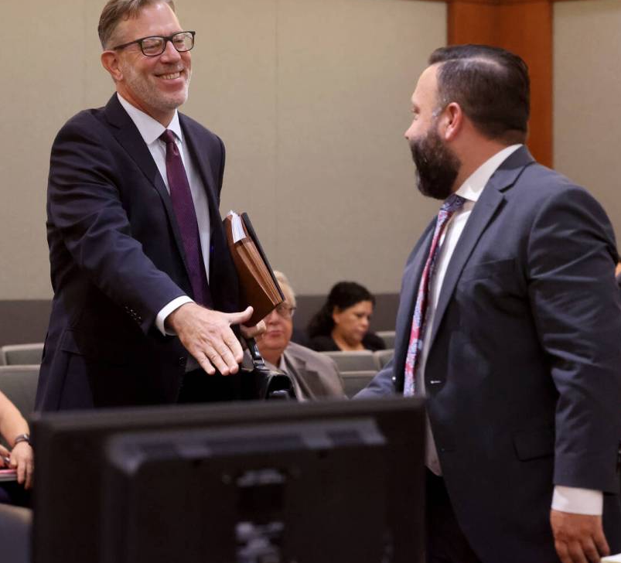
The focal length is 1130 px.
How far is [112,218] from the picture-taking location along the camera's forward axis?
7.19 ft

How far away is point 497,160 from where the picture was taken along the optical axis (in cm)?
225

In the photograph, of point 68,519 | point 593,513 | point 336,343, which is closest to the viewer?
point 68,519

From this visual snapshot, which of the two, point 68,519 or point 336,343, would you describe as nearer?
point 68,519

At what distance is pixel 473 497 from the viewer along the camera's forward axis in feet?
7.04

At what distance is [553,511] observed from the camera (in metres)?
2.00

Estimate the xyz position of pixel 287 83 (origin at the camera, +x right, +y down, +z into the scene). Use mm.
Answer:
(-175, -1492, 8532)

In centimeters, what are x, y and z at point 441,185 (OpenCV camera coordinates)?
(27, -20, 230)

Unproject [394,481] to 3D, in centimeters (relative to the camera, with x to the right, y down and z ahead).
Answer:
(7, 17, 95)

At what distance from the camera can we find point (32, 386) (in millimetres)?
4553

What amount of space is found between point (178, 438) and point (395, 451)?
0.64 ft

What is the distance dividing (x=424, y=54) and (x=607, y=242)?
7.34 meters

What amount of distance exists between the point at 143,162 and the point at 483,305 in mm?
757

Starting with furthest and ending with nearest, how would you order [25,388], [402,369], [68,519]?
[25,388]
[402,369]
[68,519]

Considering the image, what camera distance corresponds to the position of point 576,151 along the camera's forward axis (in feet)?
30.0

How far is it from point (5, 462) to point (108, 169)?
6.94ft

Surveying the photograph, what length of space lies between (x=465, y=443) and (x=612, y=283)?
16.1 inches

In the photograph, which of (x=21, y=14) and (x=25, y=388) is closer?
(x=25, y=388)

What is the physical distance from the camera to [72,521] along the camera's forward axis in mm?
855

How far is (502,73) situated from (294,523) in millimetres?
1512

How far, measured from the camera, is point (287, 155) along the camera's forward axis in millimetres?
8573

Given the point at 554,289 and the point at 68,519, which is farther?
the point at 554,289

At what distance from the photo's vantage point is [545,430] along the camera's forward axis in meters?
2.12
